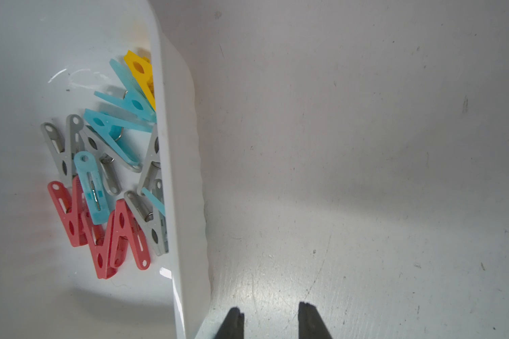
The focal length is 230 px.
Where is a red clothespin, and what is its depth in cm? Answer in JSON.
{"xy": [70, 204], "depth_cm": 18.9}
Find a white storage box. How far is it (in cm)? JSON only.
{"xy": [22, 38], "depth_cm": 16.1}
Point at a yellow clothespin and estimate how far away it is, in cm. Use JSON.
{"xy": [140, 65], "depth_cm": 16.9}
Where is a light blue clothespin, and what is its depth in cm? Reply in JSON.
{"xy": [83, 159], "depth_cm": 17.7}
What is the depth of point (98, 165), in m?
0.176
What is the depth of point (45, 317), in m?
0.179
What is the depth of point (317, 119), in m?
0.165
